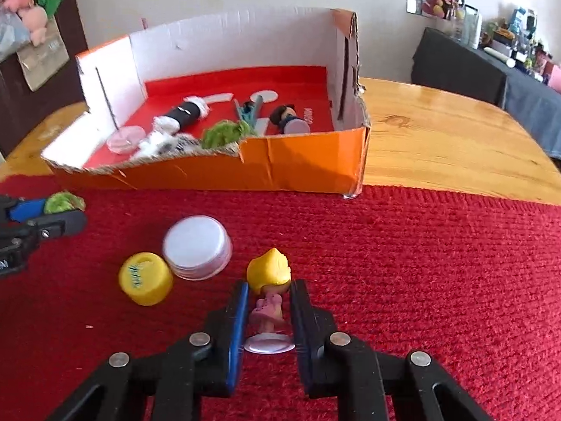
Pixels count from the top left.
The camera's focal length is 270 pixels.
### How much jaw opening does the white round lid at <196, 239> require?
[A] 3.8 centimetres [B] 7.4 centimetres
A

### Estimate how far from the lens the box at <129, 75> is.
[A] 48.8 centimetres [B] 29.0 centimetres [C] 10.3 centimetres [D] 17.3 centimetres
B

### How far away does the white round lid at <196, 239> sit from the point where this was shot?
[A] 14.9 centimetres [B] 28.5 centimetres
A

